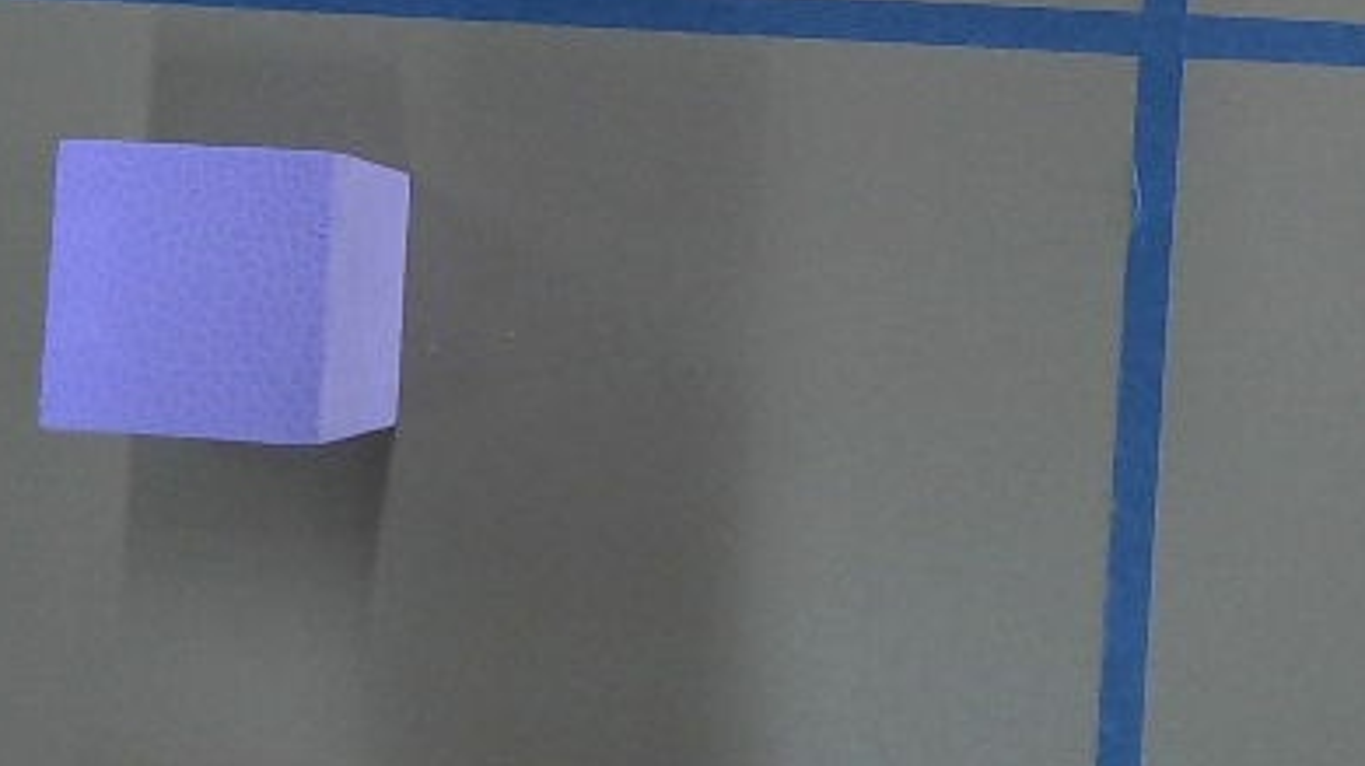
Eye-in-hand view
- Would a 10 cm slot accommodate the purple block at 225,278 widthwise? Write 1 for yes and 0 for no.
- 1
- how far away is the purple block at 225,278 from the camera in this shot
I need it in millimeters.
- Roughly 332 mm.
